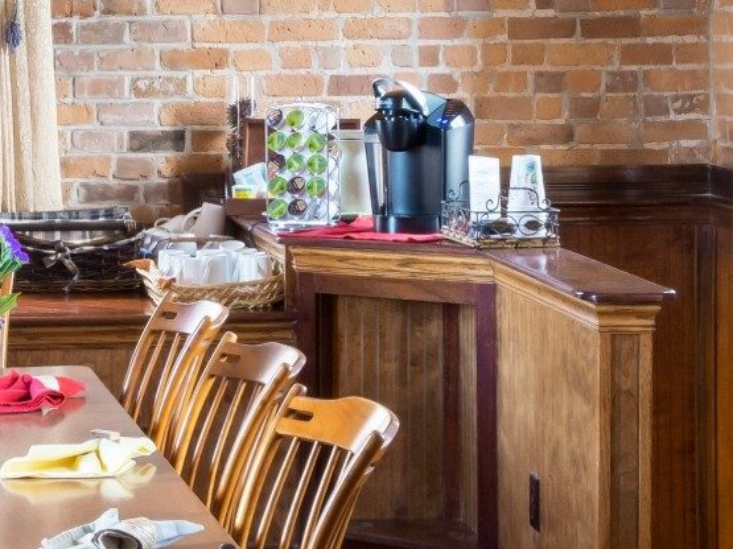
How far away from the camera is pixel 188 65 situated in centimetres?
674

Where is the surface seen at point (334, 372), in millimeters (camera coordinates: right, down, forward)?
(-84, 256, 5938)

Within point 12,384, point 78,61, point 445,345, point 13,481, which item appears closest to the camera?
point 13,481

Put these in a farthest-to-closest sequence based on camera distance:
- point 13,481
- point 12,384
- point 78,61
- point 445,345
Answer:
point 78,61 → point 445,345 → point 12,384 → point 13,481

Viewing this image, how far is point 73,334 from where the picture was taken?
5.97 m

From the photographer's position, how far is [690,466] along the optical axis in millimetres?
7045

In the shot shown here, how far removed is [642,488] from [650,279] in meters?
2.55

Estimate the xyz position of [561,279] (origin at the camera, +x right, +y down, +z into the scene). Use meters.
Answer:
(0.40, 0.01, 4.78)

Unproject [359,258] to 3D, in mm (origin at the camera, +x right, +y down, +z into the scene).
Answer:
(-18, -41, 5733)

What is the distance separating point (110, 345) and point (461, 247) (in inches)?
41.8

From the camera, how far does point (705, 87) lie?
23.0ft

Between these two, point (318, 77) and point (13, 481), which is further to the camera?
point (318, 77)

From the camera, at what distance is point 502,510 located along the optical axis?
547 centimetres

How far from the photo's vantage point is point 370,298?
581cm

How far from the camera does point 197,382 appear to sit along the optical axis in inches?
167

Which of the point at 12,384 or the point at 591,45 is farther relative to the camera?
the point at 591,45

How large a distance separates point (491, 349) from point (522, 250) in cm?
25

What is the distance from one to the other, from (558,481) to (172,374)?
0.99m

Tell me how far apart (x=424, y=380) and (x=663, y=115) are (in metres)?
1.65

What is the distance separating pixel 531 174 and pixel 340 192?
76 cm

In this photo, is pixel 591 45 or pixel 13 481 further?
pixel 591 45

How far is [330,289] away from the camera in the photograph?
5825 millimetres

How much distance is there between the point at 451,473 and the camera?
5727 millimetres
